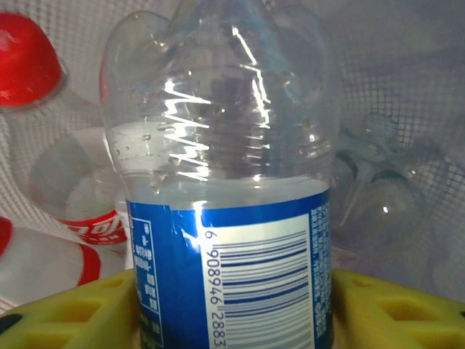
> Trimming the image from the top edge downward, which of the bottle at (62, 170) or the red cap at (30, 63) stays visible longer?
the bottle
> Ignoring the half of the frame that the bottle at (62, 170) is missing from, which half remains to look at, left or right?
left
